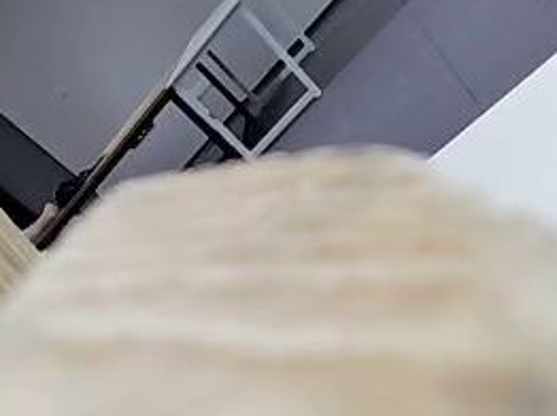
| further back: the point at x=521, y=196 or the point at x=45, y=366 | point at x=521, y=196 |
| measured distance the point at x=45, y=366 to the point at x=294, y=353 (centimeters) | 3 |
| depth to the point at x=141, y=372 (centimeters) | 6 |
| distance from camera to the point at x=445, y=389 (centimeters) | 6 |
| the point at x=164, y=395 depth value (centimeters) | 6 |
